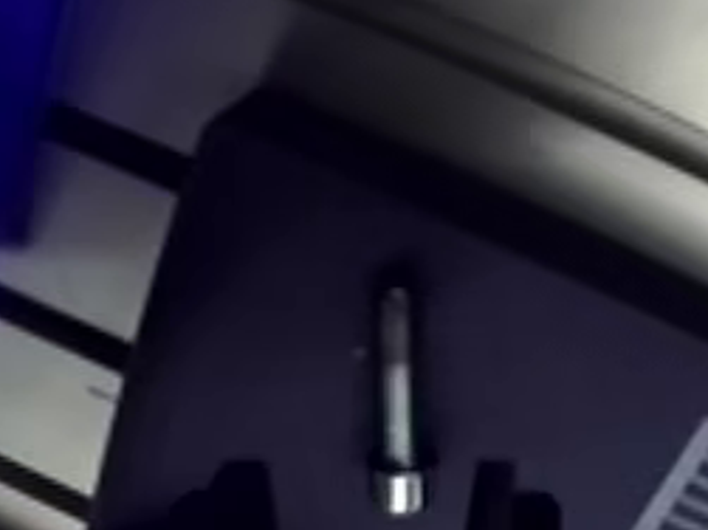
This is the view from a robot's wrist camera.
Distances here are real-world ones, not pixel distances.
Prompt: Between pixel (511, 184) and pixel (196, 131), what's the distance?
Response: 0.069 meters

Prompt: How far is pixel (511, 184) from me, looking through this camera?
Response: 0.222 meters

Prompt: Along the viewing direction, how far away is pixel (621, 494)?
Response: 0.234 meters

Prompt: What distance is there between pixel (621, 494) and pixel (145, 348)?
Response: 0.110 meters

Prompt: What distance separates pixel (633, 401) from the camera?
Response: 0.226 meters

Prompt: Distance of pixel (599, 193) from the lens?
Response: 0.218 meters

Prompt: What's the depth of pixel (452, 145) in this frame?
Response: 0.222 meters

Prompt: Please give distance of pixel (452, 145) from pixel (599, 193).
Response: 0.032 meters

